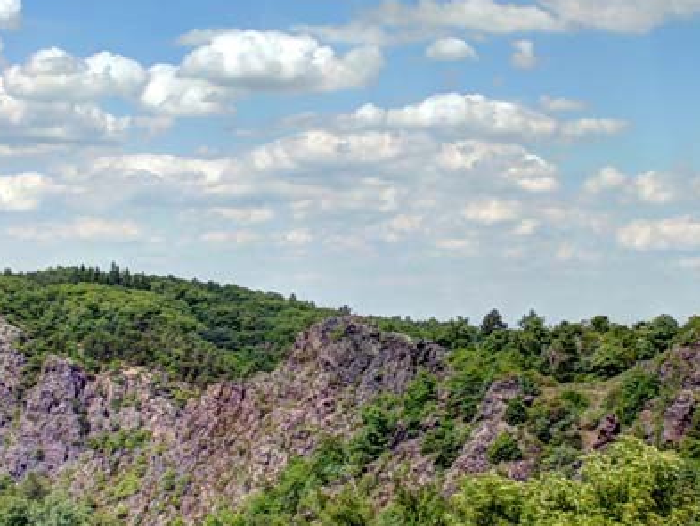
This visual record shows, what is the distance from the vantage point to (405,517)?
50.4 m

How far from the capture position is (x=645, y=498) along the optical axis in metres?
39.4

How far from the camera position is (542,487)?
42546 mm

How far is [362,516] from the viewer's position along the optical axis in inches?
1934

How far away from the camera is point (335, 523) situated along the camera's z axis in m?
49.0

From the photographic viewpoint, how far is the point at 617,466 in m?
40.4

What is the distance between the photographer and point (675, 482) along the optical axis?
4730 cm

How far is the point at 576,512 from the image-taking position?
39.6 m
